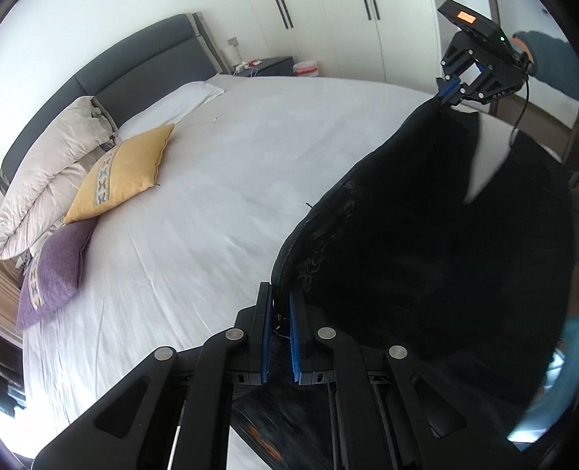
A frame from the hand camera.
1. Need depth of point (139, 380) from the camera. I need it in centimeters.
approximately 5 centimeters
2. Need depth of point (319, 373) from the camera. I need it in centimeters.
approximately 6 centimeters
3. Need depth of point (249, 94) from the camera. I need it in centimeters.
approximately 94 centimeters
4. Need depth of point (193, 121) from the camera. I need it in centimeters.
approximately 92 centimeters
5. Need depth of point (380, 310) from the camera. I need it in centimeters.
approximately 23 centimeters
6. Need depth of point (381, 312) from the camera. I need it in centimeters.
approximately 22 centimeters
